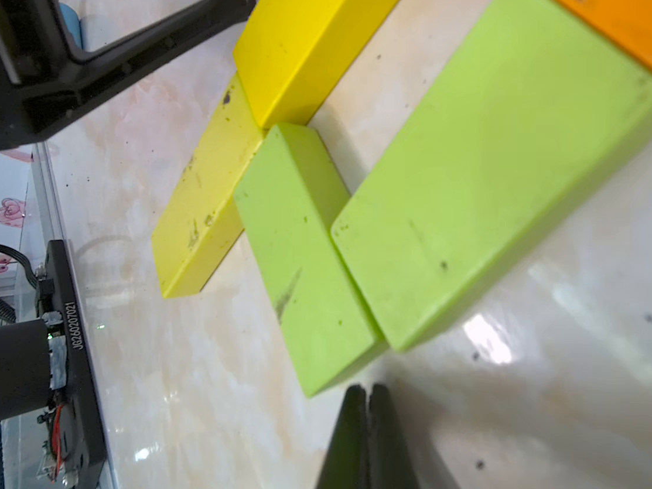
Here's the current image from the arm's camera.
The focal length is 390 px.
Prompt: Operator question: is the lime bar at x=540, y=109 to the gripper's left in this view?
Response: no

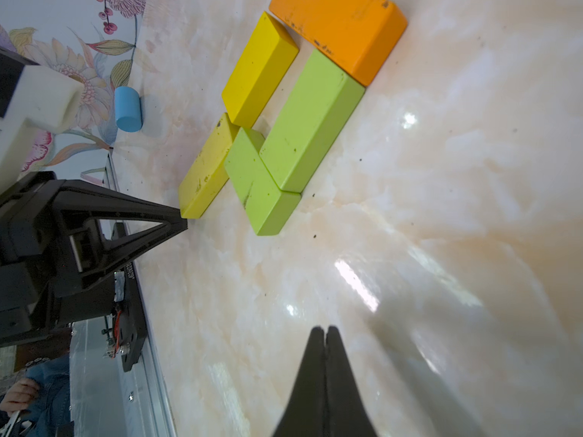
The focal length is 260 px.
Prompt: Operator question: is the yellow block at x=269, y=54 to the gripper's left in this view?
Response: yes

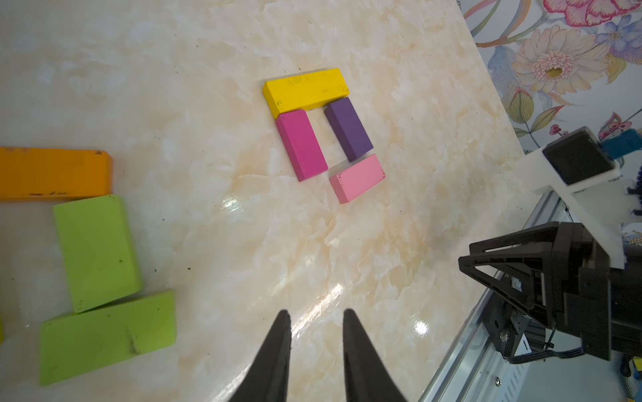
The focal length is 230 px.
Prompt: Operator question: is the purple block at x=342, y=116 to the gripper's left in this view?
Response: no

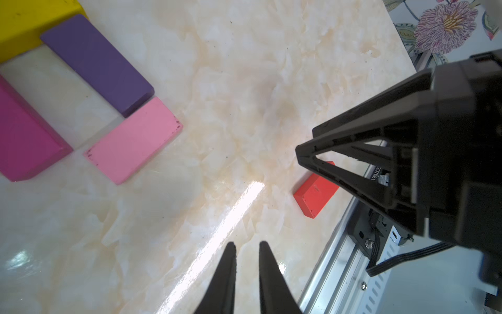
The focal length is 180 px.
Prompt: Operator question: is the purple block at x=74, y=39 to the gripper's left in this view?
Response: yes

